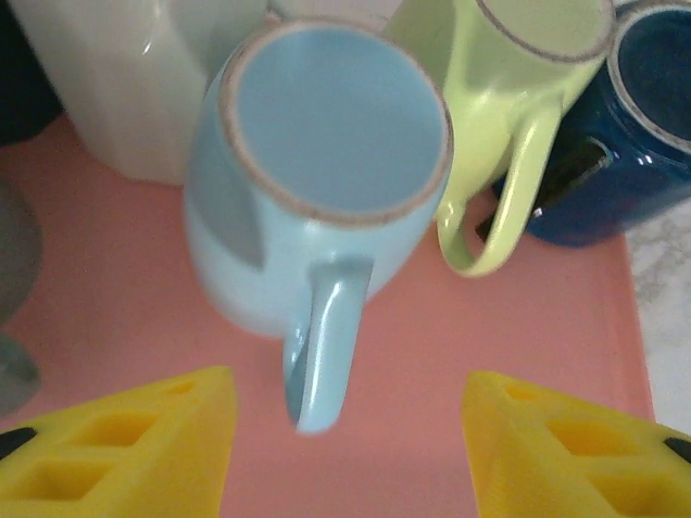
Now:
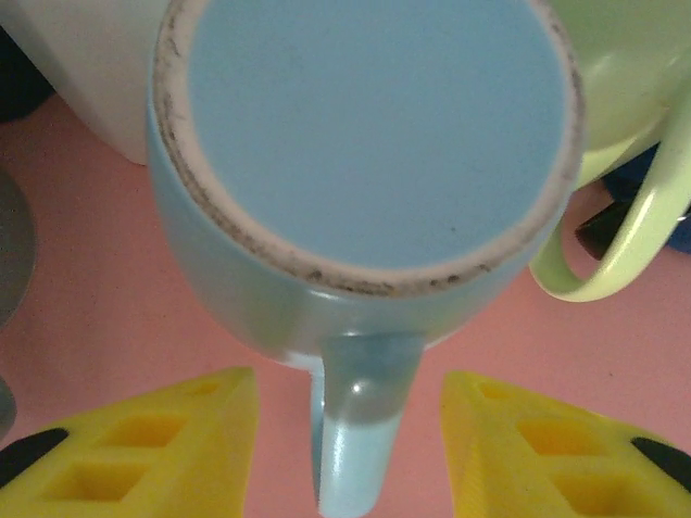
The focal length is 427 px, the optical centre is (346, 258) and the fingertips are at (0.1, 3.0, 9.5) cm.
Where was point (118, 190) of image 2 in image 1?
[117, 202]
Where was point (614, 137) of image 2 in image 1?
[484, 154]
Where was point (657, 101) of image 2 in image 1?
[506, 130]
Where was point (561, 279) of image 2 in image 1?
[462, 258]
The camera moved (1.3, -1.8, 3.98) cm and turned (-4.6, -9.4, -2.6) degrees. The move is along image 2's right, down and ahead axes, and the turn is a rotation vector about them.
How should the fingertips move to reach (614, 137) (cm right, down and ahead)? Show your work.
In image 1: (484, 154)
Lens distortion: small
With the camera's turn undone = (484, 154) rotated by (4.6, 9.4, 2.6) degrees = (577, 116)
Disparity in x = 577 - 614 = -37 px
Pixels from centre = 577 - 346 = 231 px
Depth = (focal length * move right - pixels from centre * move ahead) / disparity = (427 * 1.3 - 231 * 3.98) / (-37) = (555.1 - 919.38) / (-37) = -364.28 / (-37) = 9.8 cm
Right of the camera = (x - centre x) * depth / focal length = (614 - 346) * 9.8 / 427 = 6.2 cm
Down from the camera = (y - centre y) * depth / focal length = (137 - 258) * 9.8 / 427 = -2.8 cm
From the fingertips = (right, down, depth) - fingertips = (6.2, -2.8, 9.8) - (0.1, 3.0, 9.5) = (6.1, -5.8, 0.3) cm
Between the fingers? no
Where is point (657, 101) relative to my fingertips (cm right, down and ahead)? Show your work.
In image 1: (506, 130)
Lens distortion: small
With the camera's turn undone = (506, 130) rotated by (4.6, 9.4, 2.6) degrees = (606, 89)
Disparity in x = 606 - 657 = -51 px
Pixels from centre = 606 - 346 = 260 px
Depth = (focal length * move right - pixels from centre * move ahead) / disparity = (427 * 1.3 - 260 * 3.98) / (-51) = (555.1 - 1034.8) / (-51) = -479.7 / (-51) = 9.4 cm
Right of the camera = (x - centre x) * depth / focal length = (657 - 346) * 9.4 / 427 = 6.8 cm
Down from the camera = (y - centre y) * depth / focal length = (101 - 258) * 9.4 / 427 = -3.5 cm
From the fingertips = (right, down, depth) - fingertips = (6.8, -3.5, 9.4) - (0.1, 3.0, 9.5) = (6.7, -6.5, -0.1) cm
Between the fingers? no
